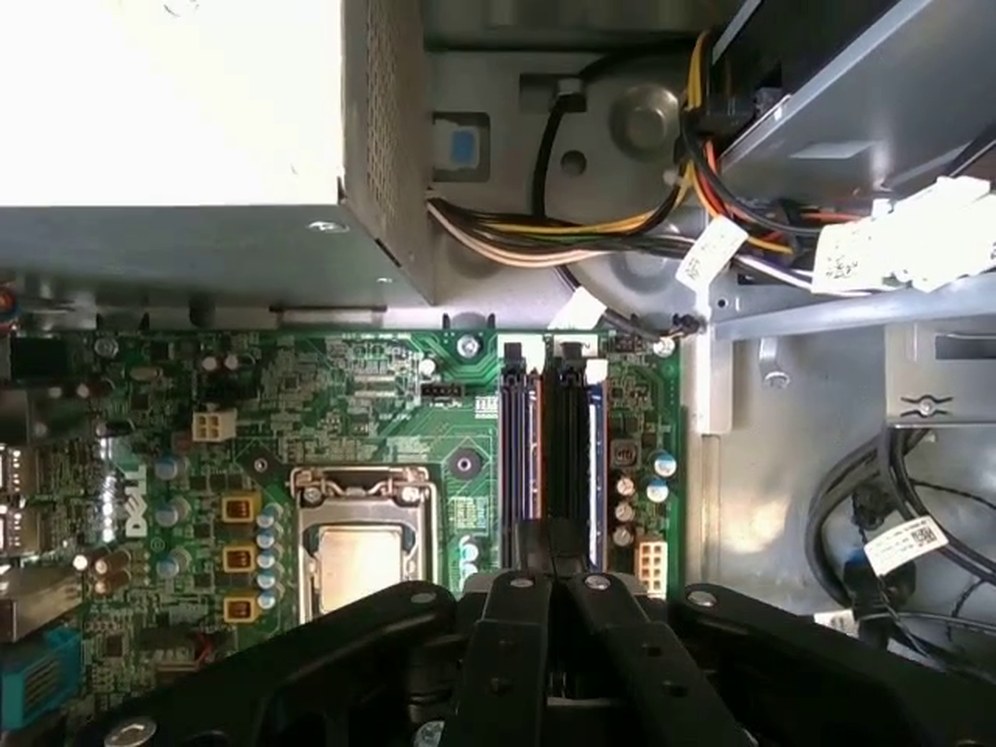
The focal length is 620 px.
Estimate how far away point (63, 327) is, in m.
0.222
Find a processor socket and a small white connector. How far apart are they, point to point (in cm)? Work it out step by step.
Processor socket: at (368, 533), depth ≈ 22.3 cm
Small white connector: at (212, 427), depth ≈ 21.4 cm
Gap in the image plane ≈ 6.6 cm
Depth gap = 22.3 − 21.4 = 0.9 cm
Total distance = √(gap in the image plane² + depth gap²) = √(6.6² + 0.9²) = 6.7 cm
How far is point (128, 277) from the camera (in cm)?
15.2
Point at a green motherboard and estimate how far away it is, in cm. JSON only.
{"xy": [195, 458], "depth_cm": 22.5}
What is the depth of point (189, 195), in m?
0.083
